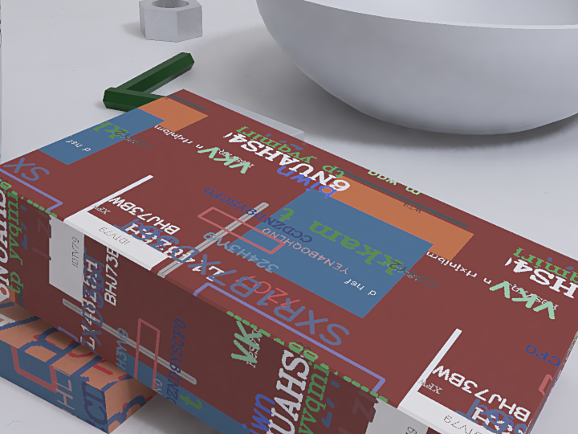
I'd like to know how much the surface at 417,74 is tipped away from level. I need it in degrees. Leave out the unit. 64
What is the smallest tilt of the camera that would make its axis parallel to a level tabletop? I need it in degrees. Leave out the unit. 28
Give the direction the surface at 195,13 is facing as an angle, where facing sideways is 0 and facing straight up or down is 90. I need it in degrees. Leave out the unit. 0
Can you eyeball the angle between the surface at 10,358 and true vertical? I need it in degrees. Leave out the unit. 0
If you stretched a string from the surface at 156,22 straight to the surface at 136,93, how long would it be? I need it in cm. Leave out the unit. 11.1
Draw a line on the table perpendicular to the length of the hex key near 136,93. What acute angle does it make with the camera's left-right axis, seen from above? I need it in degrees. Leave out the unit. 20
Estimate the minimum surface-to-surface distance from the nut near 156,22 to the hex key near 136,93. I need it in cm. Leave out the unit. 4.5
